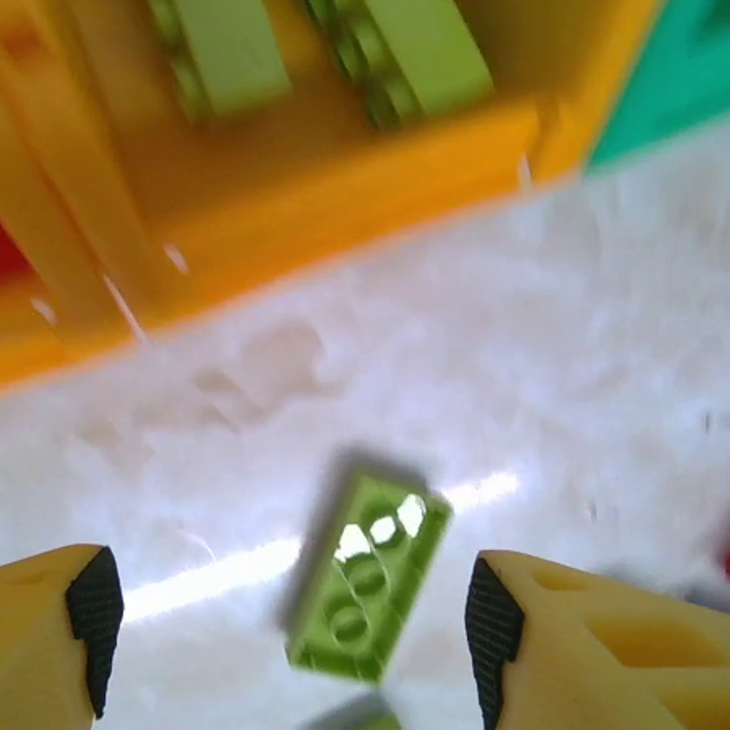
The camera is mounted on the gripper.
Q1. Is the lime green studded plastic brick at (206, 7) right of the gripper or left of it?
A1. I'm going with left.

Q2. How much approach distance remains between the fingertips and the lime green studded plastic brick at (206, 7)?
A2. The lime green studded plastic brick at (206, 7): 89 millimetres.

